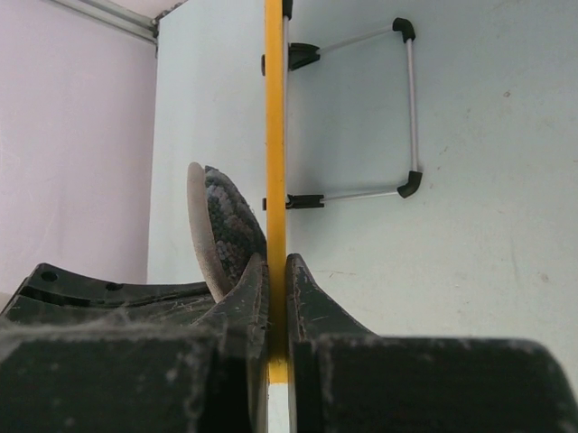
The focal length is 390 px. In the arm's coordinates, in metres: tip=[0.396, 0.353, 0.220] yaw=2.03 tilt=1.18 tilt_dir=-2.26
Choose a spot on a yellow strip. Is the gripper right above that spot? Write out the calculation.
Yellow strip: pixel (273, 33)
Spot straight below the gripper: (476, 260)
Error right in the image ≈ 0.019 m, ignoring height (the point only appears left of the landing spot because of the viewpoint)
Error up in the image ≈ 0.077 m
Image right, in the arm's axes = (cos(yaw), sin(yaw)) = (cos(2.03), sin(2.03)) = (-0.443, 0.896)
Image up, in the arm's axes = (-sin(yaw), cos(yaw)) = (-0.896, -0.443)
Move = error right × image right + error up × image up = 0.019 × (-0.443, 0.896) + 0.077 × (-0.896, -0.443) = (-0.077, -0.017) m
Goal = tip + move = (0.396, 0.353) + (-0.077, -0.017) = (0.319, 0.336) m
Distance to move = √((-0.077)² + (-0.017)²) = 0.079 m
Lined up (within 0.02 m)? 0.079 ≥ 0.02, so no
